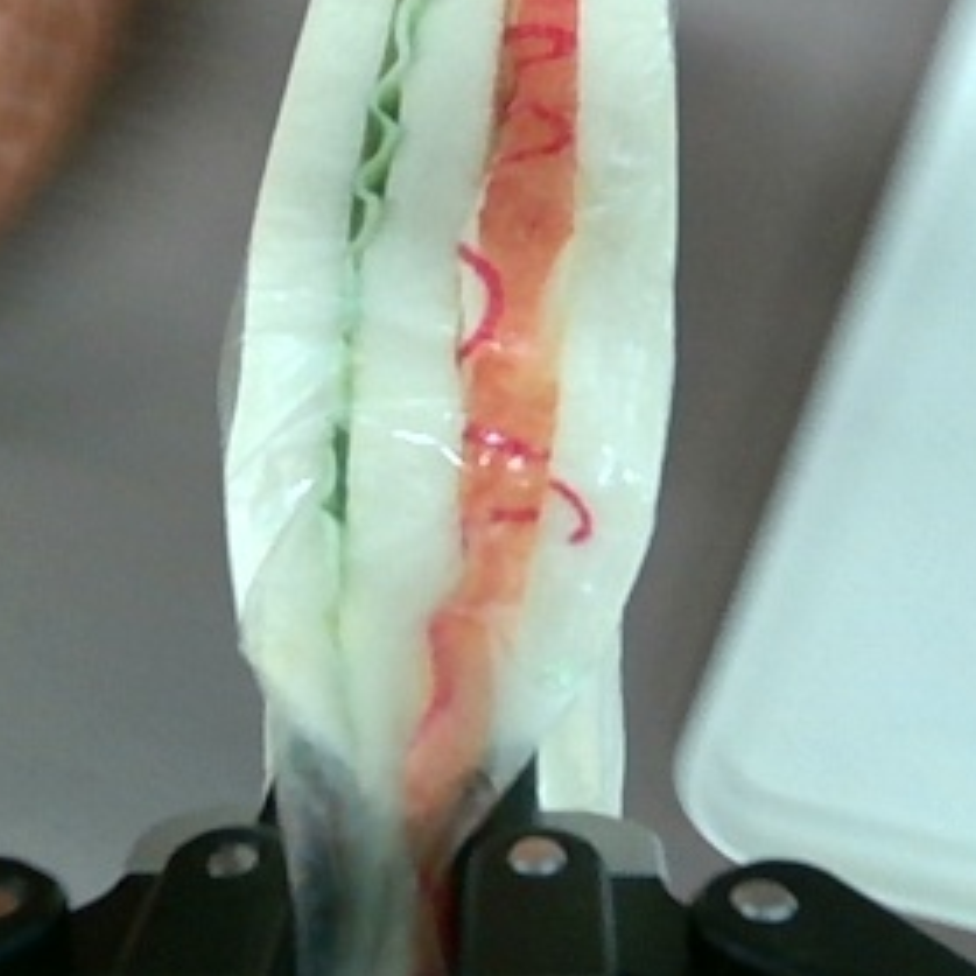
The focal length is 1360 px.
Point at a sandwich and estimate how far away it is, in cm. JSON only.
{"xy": [453, 508], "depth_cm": 13.3}
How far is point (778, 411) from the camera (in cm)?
33.5
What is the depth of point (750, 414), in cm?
33.6
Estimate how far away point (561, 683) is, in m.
0.130
